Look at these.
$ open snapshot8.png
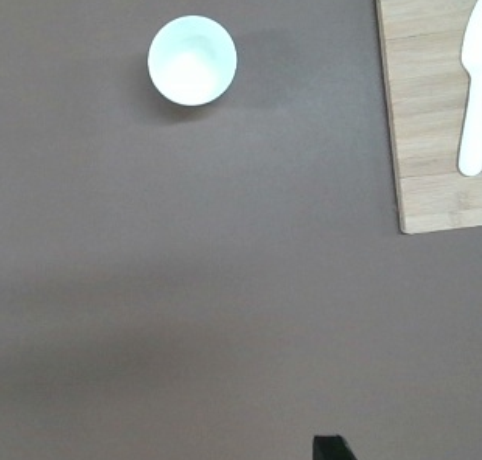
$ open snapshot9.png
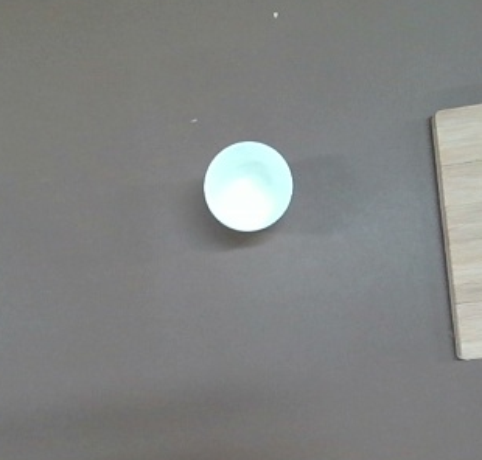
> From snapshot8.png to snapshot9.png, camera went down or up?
Up.
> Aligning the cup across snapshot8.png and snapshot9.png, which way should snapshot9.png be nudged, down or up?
Up.
